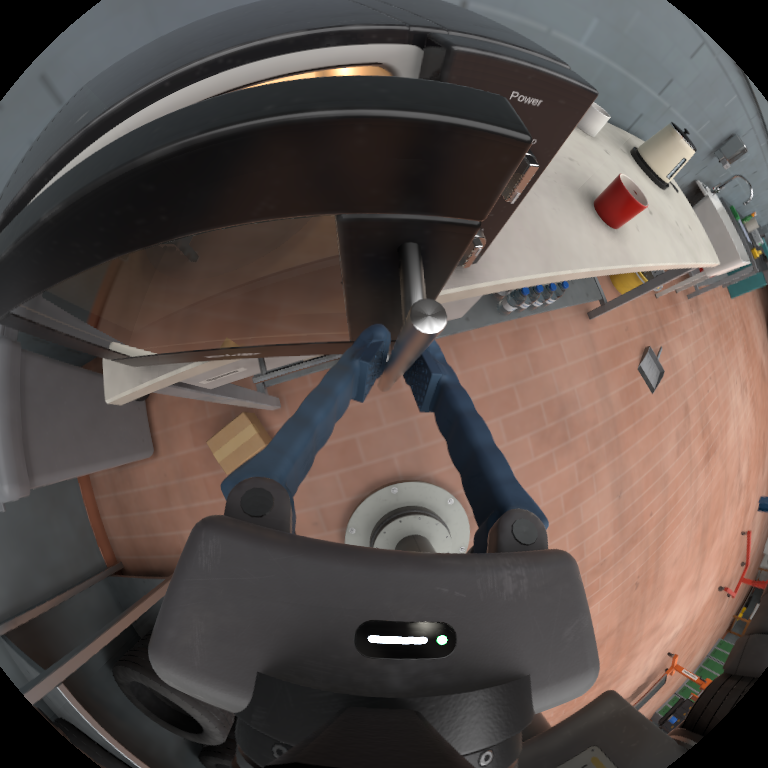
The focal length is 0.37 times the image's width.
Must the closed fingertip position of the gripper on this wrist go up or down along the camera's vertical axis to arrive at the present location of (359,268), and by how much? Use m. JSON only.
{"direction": "up", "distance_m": 0.033}

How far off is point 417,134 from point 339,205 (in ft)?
0.119

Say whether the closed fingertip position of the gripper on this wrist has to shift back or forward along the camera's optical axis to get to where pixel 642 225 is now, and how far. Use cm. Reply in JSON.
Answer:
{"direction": "forward", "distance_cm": 22.9}

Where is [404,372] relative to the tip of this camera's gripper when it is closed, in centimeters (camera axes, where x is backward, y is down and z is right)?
(1.7, 1.4, 0.3)

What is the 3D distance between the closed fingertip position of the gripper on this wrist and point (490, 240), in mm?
192

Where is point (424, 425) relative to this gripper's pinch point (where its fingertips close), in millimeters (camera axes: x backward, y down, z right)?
(-1014, 194, 162)

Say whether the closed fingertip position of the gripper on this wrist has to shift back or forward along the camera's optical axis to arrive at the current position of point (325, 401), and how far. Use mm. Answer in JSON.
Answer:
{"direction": "back", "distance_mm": 66}

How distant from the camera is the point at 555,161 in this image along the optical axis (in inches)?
15.61

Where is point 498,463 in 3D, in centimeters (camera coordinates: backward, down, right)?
(-9.6, 2.9, 4.2)

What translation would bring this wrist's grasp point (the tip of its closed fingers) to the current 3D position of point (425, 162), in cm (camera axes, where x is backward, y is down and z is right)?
(11.3, -4.2, 0.3)

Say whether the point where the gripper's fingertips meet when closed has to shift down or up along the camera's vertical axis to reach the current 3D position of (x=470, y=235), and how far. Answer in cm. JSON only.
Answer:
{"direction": "up", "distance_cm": 3.8}

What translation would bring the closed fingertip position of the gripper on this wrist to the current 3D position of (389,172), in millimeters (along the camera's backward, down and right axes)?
(109, -41, -7)

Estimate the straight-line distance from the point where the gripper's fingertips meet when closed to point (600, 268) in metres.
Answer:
0.445

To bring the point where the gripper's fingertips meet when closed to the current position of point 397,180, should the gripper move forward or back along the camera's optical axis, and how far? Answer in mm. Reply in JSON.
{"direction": "back", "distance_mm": 105}

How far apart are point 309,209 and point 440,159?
45 mm

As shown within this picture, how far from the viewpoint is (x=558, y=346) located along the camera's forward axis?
4.249 feet

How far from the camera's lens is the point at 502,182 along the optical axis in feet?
0.222

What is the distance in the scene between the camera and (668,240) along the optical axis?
1.364 ft

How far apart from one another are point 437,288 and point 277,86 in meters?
0.122

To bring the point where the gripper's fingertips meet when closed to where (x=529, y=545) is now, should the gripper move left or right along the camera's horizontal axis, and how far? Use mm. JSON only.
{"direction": "right", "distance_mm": 34}
